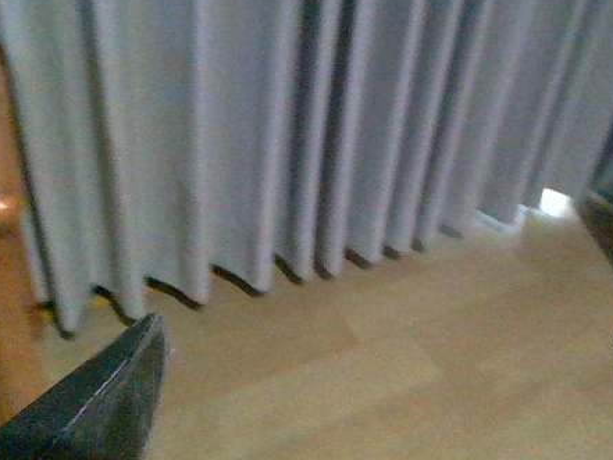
- the spot at [43, 131] depth (from camera): 774 mm
- the spot at [302, 246] z-depth: 1120 mm
- the spot at [345, 313] depth: 1106 mm
- nearer the camera, the spot at [160, 332] or the spot at [231, 35]: the spot at [160, 332]
- distance from camera to the spot at [455, 85]: 1085 mm
- the spot at [359, 399] observed depth: 942 mm
